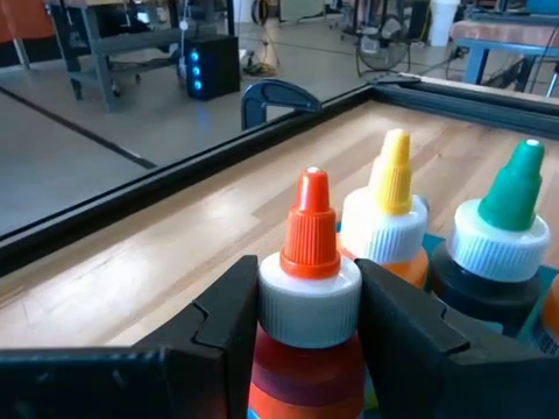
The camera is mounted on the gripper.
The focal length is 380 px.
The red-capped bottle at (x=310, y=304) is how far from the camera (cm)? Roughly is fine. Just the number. 9
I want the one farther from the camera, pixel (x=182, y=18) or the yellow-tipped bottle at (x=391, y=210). pixel (x=182, y=18)
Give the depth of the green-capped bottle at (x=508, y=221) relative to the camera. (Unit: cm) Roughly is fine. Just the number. 11
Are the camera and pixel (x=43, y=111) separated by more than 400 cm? nope
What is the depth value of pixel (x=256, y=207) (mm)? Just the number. 299
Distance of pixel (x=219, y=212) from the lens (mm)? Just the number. 294
